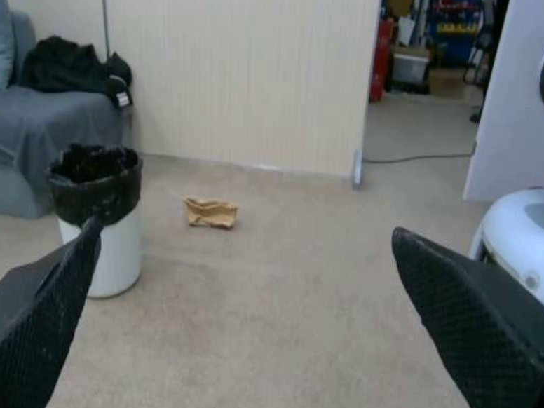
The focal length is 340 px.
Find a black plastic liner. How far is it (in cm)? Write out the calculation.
Position in the image: (85, 194)
Endpoints: (49, 183), (139, 189)
Span in the image = √((139 - 49)² + (189 - 183)²) = 90 px
True span ≈ 21.2 cm
Depth = focal length × true span / span in the image = 340 × 21.2 / 90 = 80.1 cm
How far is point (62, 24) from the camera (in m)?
1.80
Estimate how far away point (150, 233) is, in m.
1.21
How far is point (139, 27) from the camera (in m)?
1.72
